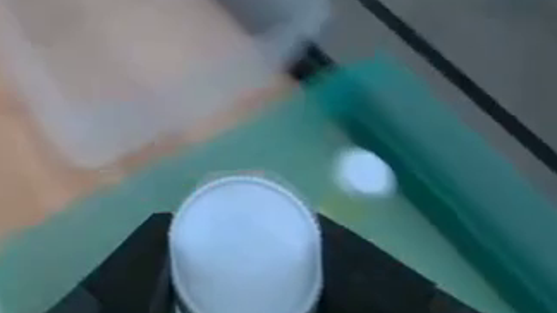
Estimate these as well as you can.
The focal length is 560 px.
Give me the depth of the small white-capped medicine bottle at (244, 255). Tell me briefly.
The camera is 9.6 cm from the small white-capped medicine bottle at (244, 255).

If I drew a straight line from the small white-capped medicine bottle at (244, 255) to the point at (387, 205), how long would it be? Tell me briefly.
Somewhere around 29.0 cm.

I'd like to know which is nearer the camera: the point at (387, 205) or the point at (480, 45). Tell me briefly.
the point at (387, 205)

